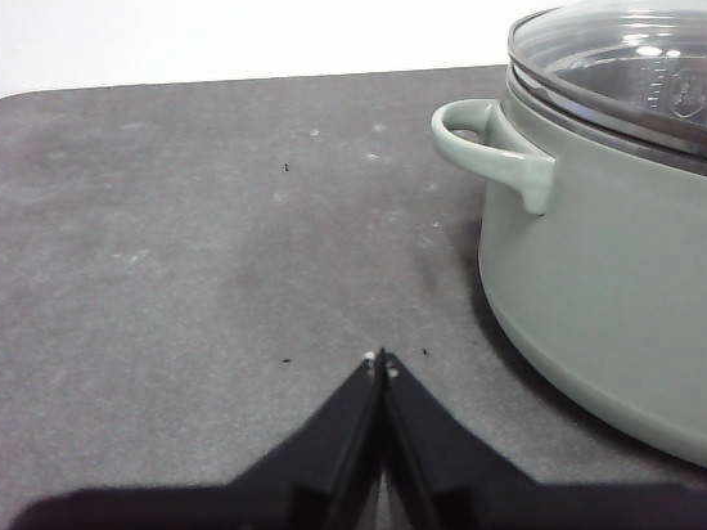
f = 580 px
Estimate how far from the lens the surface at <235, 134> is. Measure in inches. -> 23.2 inches or so.
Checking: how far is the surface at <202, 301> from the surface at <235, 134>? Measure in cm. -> About 27.7 centimeters.
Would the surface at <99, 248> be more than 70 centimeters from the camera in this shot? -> No
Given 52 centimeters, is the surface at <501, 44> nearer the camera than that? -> No
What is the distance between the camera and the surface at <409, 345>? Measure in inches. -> 12.5 inches, roughly.
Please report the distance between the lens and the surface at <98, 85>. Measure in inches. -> 29.4 inches, roughly.
